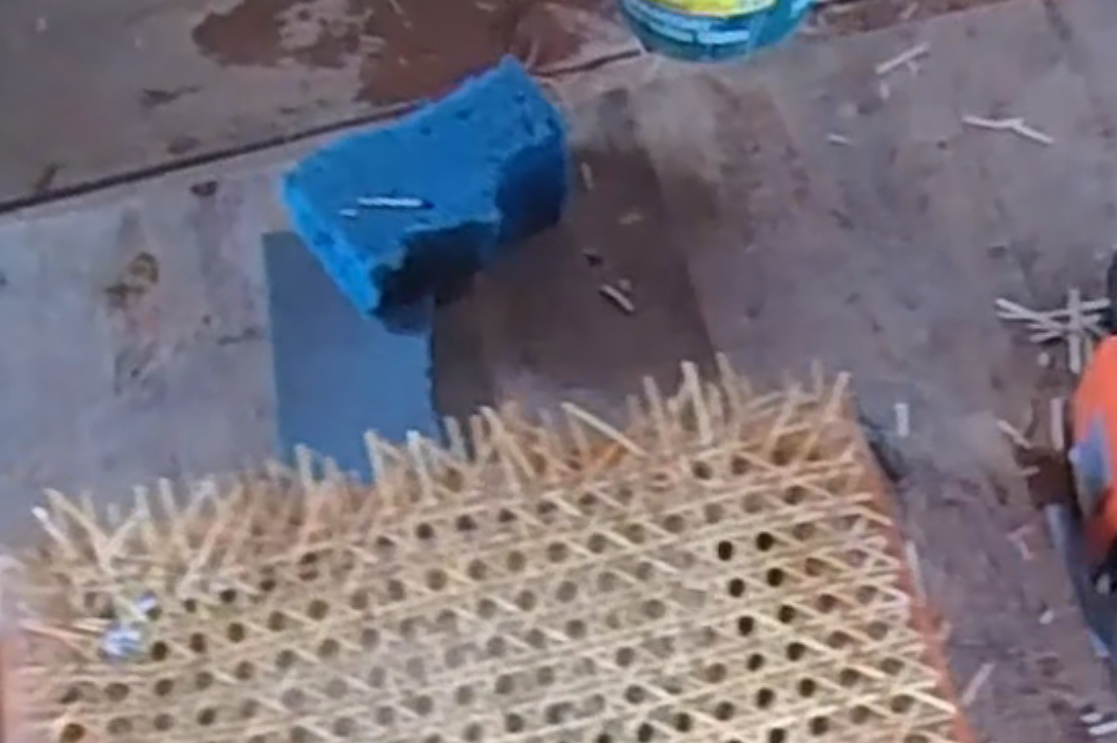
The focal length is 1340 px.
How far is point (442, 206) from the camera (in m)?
0.597
